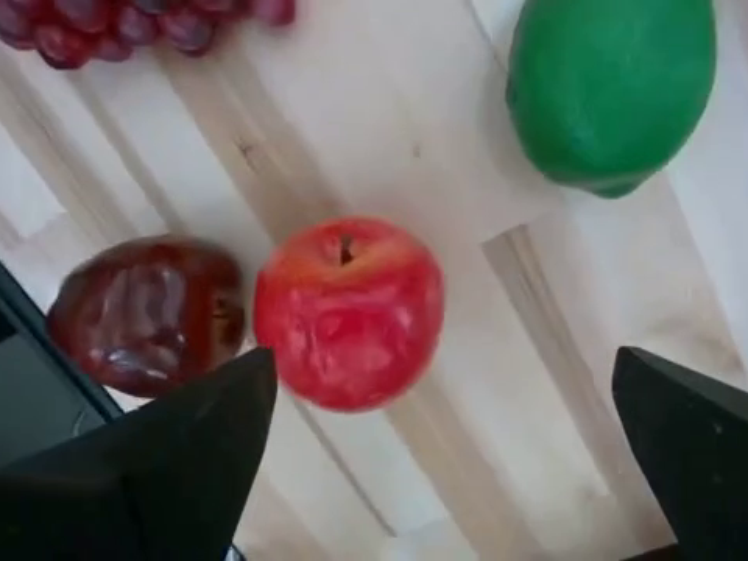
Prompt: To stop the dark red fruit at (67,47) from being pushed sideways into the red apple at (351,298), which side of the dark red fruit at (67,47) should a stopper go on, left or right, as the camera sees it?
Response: right

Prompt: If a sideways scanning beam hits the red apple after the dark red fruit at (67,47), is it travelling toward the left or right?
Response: right

